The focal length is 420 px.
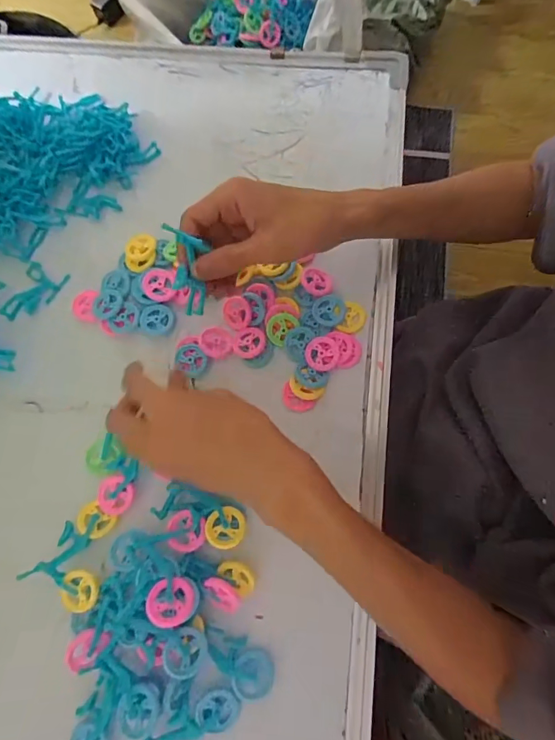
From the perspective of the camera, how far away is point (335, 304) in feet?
1.215

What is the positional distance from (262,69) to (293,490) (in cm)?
45.2

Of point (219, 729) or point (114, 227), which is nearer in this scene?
point (219, 729)

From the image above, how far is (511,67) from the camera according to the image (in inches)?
39.33

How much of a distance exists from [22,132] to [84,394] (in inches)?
10.97

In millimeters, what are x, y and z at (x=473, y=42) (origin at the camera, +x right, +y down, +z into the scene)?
(488, -807, 985)

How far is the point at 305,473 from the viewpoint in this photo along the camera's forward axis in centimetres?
26.7

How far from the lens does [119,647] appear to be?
1.006ft

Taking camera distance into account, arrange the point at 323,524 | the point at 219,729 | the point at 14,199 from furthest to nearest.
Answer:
the point at 14,199 → the point at 219,729 → the point at 323,524

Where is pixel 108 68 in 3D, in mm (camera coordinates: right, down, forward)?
(-184, -333, 472)

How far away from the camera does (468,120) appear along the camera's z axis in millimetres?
993

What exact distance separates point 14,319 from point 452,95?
110.4cm

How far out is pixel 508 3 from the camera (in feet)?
3.363

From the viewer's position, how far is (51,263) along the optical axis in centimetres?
41.6

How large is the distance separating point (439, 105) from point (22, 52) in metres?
0.918

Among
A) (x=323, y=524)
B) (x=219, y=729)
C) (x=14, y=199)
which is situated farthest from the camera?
(x=14, y=199)

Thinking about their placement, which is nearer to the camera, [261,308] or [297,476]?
[297,476]

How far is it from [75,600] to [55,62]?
547mm

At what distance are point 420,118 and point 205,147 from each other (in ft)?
2.670

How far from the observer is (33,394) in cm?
38.9

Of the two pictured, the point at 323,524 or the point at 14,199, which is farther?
the point at 14,199

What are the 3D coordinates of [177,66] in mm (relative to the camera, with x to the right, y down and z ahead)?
(-109, -340, 472)

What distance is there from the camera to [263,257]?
0.959 ft
